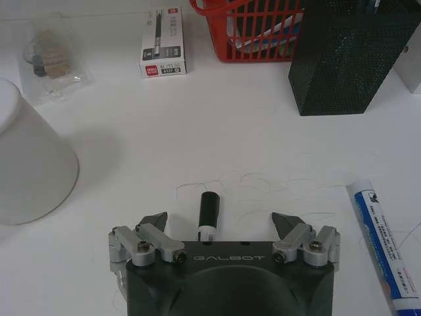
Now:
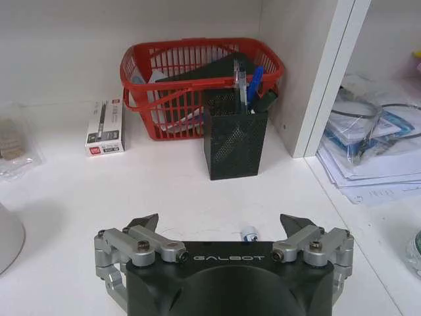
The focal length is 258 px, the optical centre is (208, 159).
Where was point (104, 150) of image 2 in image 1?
[163, 71]
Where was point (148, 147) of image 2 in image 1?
[217, 70]
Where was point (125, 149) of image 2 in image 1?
[187, 72]
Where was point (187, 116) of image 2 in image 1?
[274, 28]
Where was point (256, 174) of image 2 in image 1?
[363, 111]
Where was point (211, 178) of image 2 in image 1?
[301, 114]
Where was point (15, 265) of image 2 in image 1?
[70, 199]
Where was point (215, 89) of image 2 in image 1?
out of view
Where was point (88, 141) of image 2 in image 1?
[143, 58]
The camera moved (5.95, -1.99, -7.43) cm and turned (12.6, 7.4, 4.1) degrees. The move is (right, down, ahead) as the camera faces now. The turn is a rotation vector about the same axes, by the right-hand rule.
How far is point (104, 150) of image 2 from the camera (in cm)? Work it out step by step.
In image 1: (163, 71)
Lens distortion: small
With the camera's turn undone = (163, 71) rotated by (-12.6, -7.4, -4.1) degrees = (126, 134)
Shift in x = 126 - 104 = 22 px
Pixels from centre = 126 - 208 = -82 px
Depth = (focal length × move right - pixels from centre × move ahead) / shift = (258 × 5.95 - (-82) × (-7.43)) / 22 = (1535.1 - 609.26) / 22 = 925.84 / 22 = 42.1 cm
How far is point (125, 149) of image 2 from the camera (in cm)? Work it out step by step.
In image 1: (187, 72)
Lens distortion: small
With the camera's turn undone = (187, 72) rotated by (-12.6, -7.4, -4.1) degrees = (151, 133)
Shift in x = 151 - 125 = 26 px
Pixels from centre = 151 - 208 = -57 px
Depth = (focal length × move right - pixels from centre × move ahead) / shift = (258 × 5.95 - (-57) × (-7.43)) / 26 = (1535.1 - 423.51) / 26 = 1111.59 / 26 = 42.8 cm
